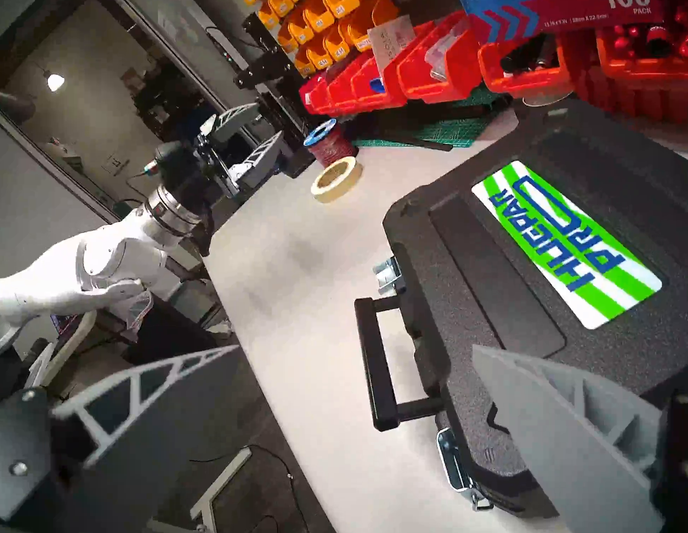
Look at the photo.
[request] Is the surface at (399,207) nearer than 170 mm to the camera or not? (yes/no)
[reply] No
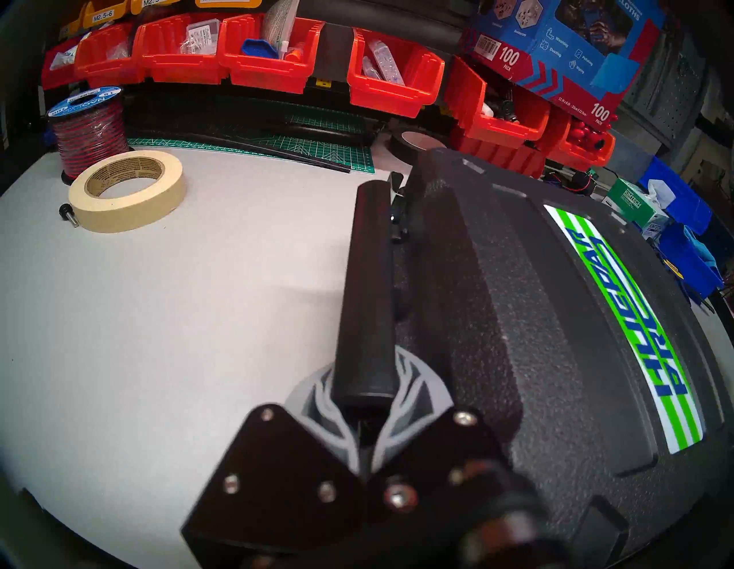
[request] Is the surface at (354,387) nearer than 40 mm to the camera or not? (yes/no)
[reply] No
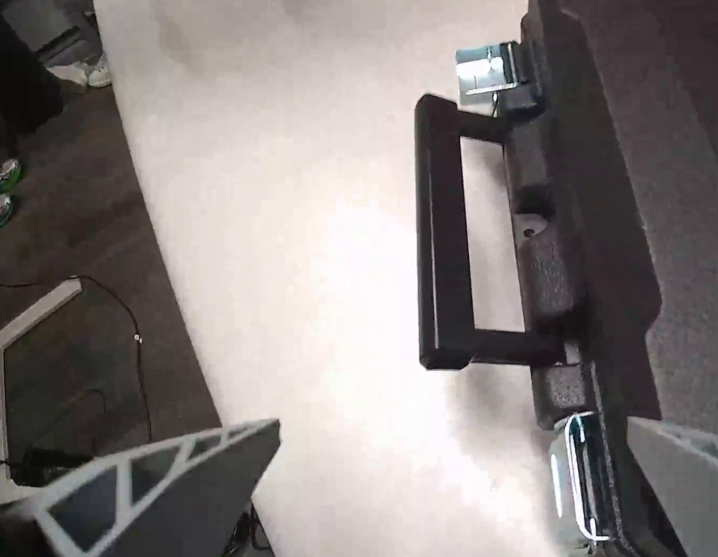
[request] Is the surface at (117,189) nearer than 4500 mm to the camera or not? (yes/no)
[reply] Yes
